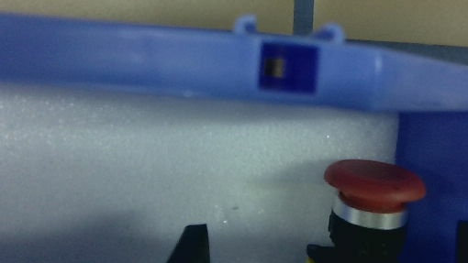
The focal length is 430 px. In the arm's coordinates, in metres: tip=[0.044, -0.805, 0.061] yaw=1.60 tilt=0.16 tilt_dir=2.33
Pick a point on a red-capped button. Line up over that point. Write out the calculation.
Red-capped button: pixel (374, 204)
Where the gripper would land: (323, 224)
Offset right in the picture ≈ 0.017 m
Offset up in the picture ≈ 0.011 m
Picture right, in the arm's axes = (cos(yaw), sin(yaw)) = (cos(1.60), sin(1.60)) = (-0.029, 1.000)
Picture up, in the arm's axes = (-sin(yaw), cos(yaw)) = (-1.000, -0.029)
Move = offset right * picture right + offset up * picture up = 0.017 * (-0.029, 1.000) + 0.011 * (-1.000, -0.029) = (-0.011, 0.017) m
Goal = tip + move = (0.044, -0.805) + (-0.011, 0.017) = (0.033, -0.788) m
Length of the move = sqrt((-0.011)^2 + 0.017^2) = 0.02025 m
Lined up to begin with (within 0.02 m)? 0.02025 >= 0.02, so no
